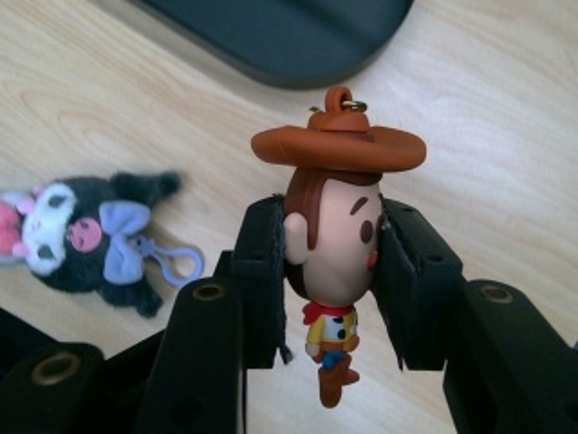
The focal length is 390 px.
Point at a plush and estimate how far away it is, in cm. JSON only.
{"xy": [65, 228], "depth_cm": 22.9}
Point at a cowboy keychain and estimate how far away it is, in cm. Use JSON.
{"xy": [342, 152], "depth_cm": 8.4}
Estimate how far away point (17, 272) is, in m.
0.276
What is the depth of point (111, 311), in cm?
27.7
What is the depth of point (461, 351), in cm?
7.0
